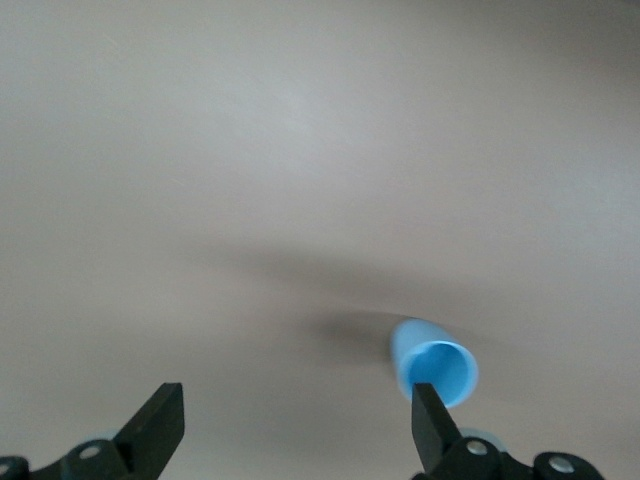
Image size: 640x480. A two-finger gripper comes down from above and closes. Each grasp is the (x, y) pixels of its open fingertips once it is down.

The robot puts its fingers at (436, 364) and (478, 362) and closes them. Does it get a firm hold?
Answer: Yes

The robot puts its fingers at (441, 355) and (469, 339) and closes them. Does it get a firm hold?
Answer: Yes

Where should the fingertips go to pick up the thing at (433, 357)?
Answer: [[436, 396], [448, 326]]

